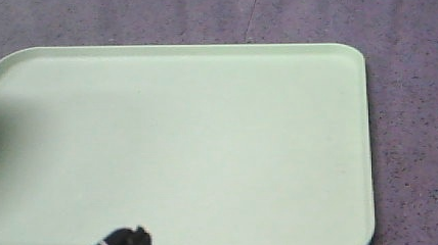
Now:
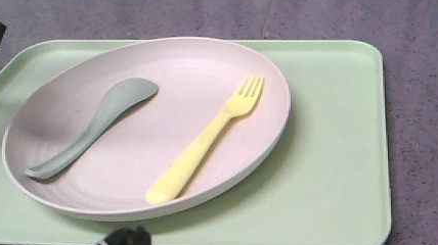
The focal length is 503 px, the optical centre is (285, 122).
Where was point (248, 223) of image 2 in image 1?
[232, 228]
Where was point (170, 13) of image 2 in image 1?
[153, 19]
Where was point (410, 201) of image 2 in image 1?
[394, 203]
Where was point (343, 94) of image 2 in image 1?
[326, 97]
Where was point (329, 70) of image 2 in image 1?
[312, 74]
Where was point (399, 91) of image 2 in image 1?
[382, 93]
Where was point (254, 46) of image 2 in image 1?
[237, 50]
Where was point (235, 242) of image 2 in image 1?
out of view
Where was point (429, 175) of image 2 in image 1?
[412, 176]
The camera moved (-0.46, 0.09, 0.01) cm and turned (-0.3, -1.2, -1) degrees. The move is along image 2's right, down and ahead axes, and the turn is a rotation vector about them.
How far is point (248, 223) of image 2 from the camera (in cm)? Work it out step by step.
Match in image 1: (232, 228)
Lens distortion: small
Corrected for the turn = (232, 228) rotated by (0.3, 1.2, 1) degrees = (241, 224)
Disparity in x = 241 - 248 = -7 px, too small to triangulate
Estimated depth ~ 34.8 cm
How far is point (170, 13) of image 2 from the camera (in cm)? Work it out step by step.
Match in image 1: (153, 19)
Lens distortion: small
Corrected for the turn = (153, 19) rotated by (0.3, 1.2, 1) degrees = (166, 15)
Disparity in x = 166 - 170 = -4 px, too small to triangulate
Estimated depth ~ 61.9 cm
